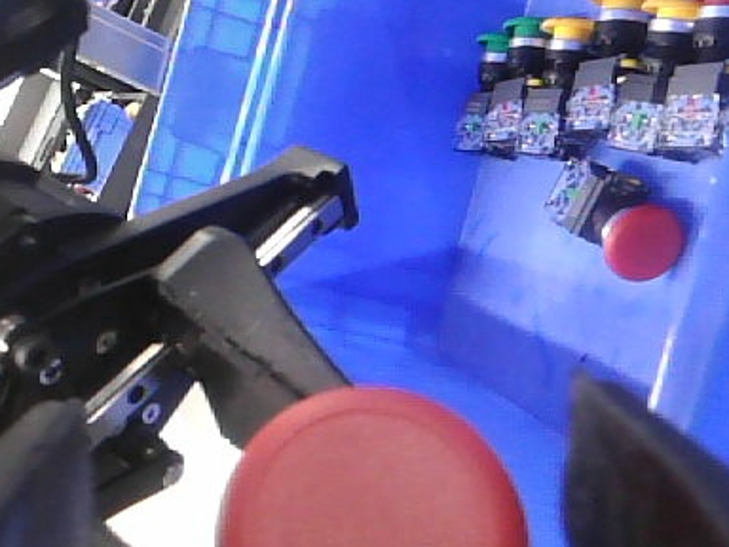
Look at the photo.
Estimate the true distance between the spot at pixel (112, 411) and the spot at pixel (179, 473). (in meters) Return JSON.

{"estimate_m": 0.036}

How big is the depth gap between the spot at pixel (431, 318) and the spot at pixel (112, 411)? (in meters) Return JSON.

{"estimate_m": 0.450}

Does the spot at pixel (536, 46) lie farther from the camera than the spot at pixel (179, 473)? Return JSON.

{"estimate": true}

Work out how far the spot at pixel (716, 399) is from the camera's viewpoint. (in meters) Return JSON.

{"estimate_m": 0.207}

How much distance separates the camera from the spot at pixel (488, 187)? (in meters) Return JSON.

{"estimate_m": 0.621}

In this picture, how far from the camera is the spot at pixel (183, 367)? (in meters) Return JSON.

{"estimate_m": 0.204}

